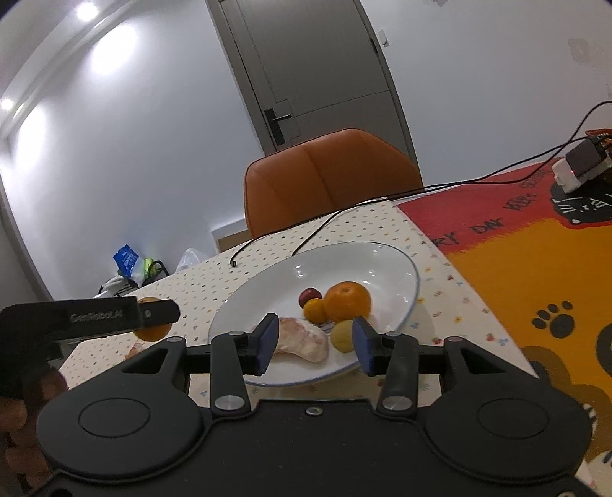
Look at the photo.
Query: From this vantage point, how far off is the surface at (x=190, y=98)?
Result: Close to 1.448m.
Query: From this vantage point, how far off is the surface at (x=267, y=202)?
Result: Close to 0.645m.
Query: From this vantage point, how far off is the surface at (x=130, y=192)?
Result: Close to 1.647m.
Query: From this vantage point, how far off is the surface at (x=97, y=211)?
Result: Close to 1.677m.
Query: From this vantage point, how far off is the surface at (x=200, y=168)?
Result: Close to 1.625m.
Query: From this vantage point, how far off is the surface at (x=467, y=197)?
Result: Close to 0.426m.
